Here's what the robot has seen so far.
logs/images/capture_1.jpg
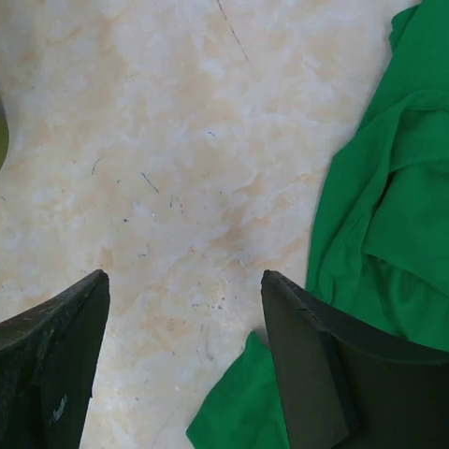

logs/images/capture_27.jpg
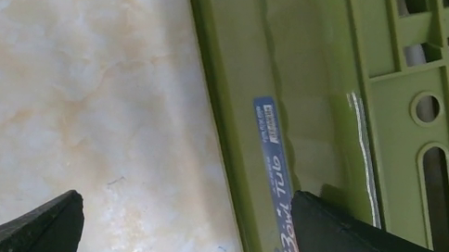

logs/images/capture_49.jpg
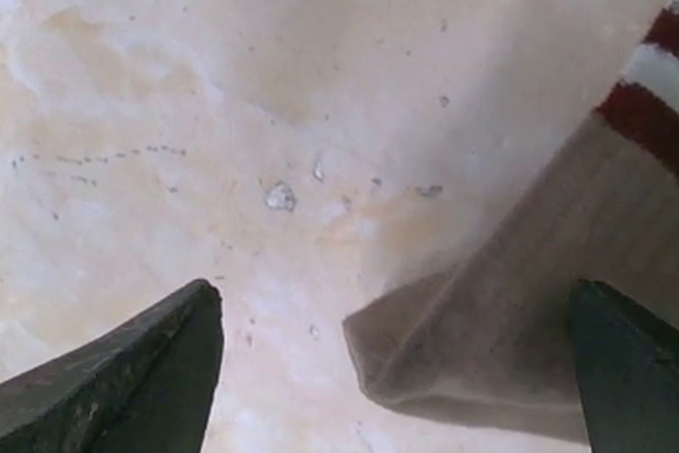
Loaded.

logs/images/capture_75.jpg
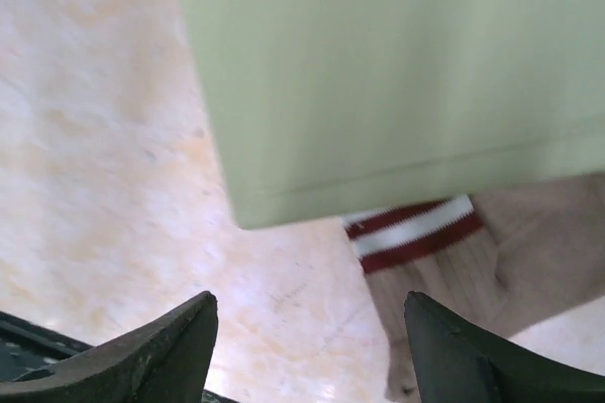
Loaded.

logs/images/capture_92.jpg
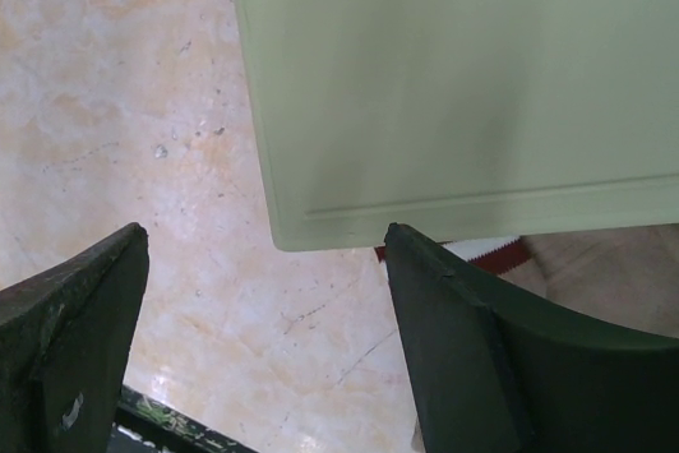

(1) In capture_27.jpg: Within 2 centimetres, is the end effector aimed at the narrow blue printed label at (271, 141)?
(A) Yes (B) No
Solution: B
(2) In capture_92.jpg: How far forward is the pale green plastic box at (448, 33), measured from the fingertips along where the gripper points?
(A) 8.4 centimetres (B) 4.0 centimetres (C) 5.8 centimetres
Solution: C
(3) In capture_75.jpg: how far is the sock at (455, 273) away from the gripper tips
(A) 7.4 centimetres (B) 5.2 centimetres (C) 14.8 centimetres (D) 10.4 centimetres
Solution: D
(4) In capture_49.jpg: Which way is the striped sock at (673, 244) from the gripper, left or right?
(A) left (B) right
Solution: B
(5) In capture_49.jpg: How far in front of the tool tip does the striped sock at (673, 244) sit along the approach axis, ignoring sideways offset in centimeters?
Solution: 1.3 centimetres
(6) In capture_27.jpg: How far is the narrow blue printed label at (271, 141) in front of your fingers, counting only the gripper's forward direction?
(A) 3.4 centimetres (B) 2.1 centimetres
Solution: A
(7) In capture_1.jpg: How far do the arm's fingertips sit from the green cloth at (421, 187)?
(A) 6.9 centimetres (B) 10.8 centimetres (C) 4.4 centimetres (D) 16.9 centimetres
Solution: D
